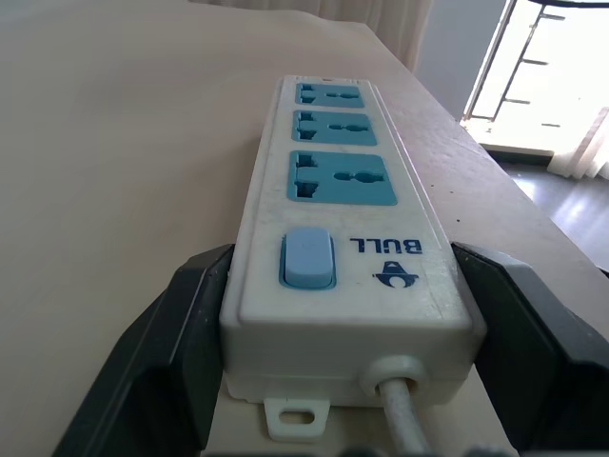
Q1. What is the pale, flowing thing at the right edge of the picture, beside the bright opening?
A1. It is a light-coloured curtain.

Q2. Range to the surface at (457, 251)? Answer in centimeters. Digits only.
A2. 9.7

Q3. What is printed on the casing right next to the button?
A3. The BULL brand name and logo

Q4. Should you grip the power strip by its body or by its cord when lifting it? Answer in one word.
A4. Body

